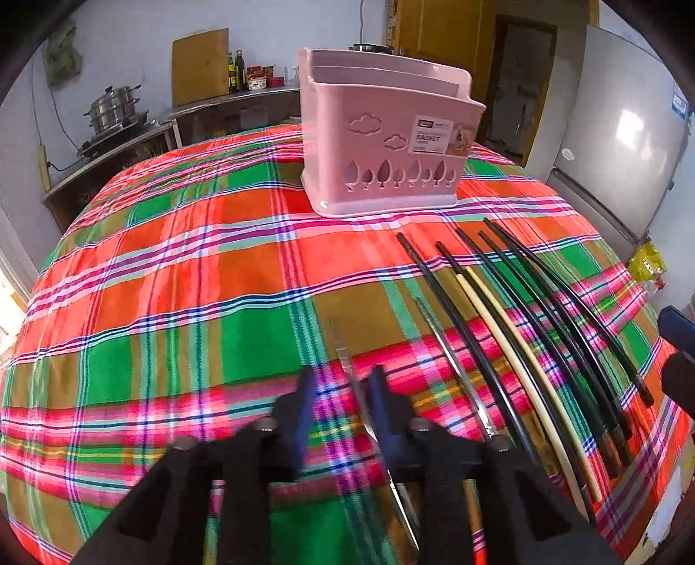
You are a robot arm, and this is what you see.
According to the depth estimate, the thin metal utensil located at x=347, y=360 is 13.4 centimeters from the camera.
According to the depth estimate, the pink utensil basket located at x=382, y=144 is 17.3 centimeters from the camera.
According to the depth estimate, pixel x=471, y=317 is 15.2 centimeters from the camera.
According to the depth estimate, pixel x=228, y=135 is 41.4 centimeters from the camera.
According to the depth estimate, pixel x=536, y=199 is 27.0 centimeters from the camera.
